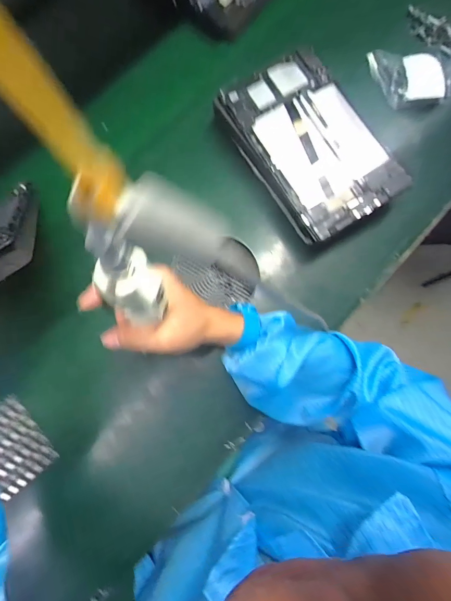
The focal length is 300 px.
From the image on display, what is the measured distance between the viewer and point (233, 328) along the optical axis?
0.985 ft

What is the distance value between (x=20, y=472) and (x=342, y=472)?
0.375 m

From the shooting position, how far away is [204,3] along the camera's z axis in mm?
464

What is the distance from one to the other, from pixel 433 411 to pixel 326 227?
223 millimetres

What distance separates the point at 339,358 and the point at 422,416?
0.090 m

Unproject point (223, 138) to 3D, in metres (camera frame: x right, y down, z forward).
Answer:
(-0.003, -0.243, 0.452)

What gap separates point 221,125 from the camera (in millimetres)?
444

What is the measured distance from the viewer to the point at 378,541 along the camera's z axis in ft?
0.667

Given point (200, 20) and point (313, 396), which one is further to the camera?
point (200, 20)

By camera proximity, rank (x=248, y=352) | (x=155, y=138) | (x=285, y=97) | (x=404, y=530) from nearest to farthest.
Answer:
(x=404, y=530)
(x=248, y=352)
(x=285, y=97)
(x=155, y=138)

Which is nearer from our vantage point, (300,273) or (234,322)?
(234,322)

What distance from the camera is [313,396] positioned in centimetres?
35.8

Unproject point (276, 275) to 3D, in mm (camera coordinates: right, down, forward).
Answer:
(73, -35, 432)

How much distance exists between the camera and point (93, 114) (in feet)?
1.476

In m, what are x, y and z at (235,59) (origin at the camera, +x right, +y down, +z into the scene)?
(0.016, -0.388, 0.484)

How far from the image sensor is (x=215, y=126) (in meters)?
0.448

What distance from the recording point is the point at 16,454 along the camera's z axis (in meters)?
0.372

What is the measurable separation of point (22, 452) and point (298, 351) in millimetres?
359

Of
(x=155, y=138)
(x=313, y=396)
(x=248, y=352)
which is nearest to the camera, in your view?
(x=248, y=352)

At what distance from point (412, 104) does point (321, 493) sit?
533mm

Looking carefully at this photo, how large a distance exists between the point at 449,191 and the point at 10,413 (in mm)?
651

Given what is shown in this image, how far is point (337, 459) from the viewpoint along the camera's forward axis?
0.324 metres

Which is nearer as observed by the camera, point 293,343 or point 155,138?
point 293,343
